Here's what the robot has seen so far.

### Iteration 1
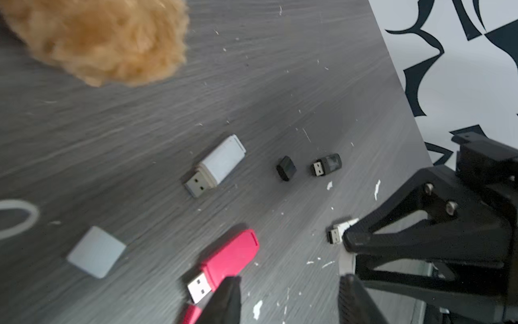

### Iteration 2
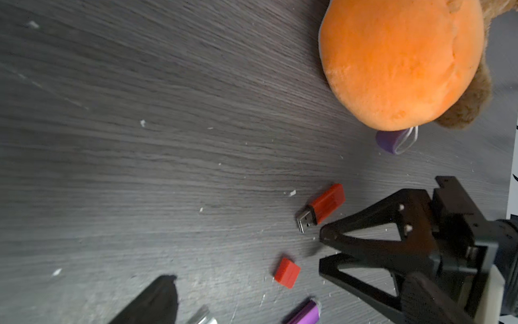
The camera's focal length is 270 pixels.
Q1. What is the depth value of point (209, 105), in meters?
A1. 0.162 m from the camera.

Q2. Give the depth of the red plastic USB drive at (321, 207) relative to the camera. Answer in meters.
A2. It's roughly 0.216 m from the lens.

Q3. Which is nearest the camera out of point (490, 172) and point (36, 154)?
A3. The closer one is point (36, 154).

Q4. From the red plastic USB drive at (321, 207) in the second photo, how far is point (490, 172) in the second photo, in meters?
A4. approx 0.504 m

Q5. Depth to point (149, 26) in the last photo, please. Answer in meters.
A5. 0.139 m, roughly.

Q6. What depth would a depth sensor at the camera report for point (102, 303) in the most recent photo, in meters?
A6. Roughly 0.145 m from the viewpoint.

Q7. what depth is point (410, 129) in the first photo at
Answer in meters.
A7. I'd estimate 0.519 m.

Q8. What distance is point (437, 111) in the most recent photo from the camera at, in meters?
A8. It's 0.168 m away.

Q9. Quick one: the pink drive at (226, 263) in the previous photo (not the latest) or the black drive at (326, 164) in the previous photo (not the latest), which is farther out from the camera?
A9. That's the black drive.

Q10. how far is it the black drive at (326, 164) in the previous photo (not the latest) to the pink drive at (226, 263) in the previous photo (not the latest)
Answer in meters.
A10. Best guess: 0.148 m.

